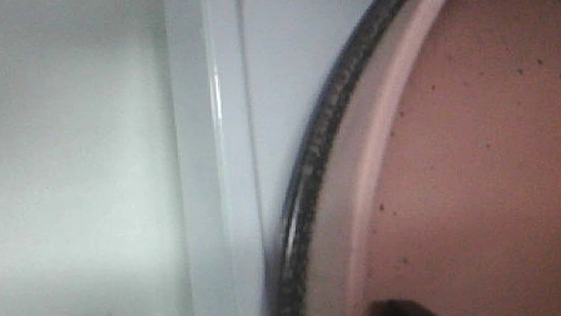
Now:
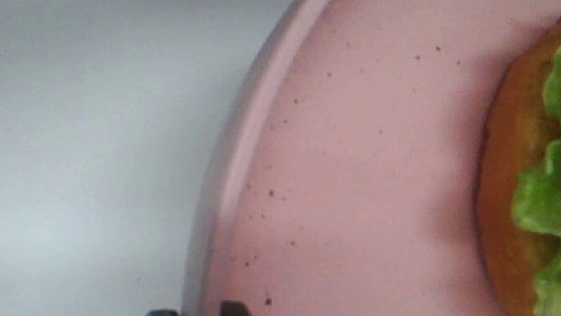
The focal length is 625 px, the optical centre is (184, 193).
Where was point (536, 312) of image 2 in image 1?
out of view
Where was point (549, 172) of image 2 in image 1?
out of view
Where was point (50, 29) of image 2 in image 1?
out of view
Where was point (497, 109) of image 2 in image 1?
out of view
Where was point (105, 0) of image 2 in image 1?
out of view
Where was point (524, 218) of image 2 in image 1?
out of view
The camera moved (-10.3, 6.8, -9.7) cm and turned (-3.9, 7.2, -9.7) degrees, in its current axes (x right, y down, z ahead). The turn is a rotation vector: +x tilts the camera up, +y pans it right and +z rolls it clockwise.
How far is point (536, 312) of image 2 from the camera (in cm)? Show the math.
Match in image 1: out of view, so can't triangulate
Estimated depth ≈ 14.5 cm
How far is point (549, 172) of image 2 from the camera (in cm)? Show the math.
Match in image 1: out of view, so can't triangulate
Estimated depth ≈ 14.2 cm
